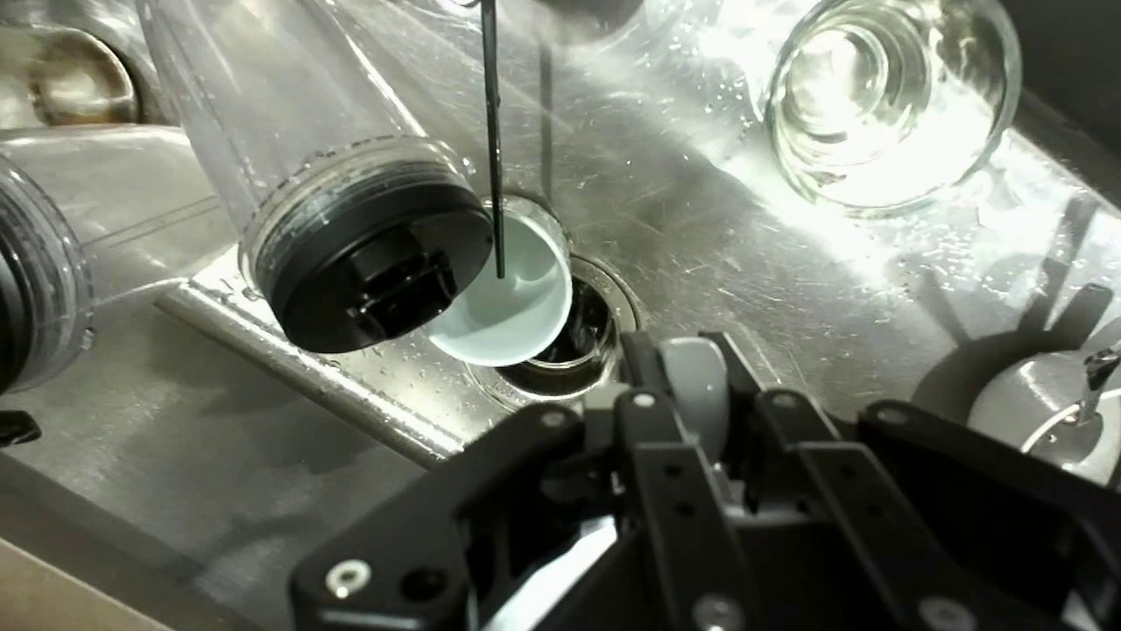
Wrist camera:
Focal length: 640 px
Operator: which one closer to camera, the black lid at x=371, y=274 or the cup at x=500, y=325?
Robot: black lid
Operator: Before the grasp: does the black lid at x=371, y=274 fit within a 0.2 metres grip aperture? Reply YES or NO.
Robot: YES
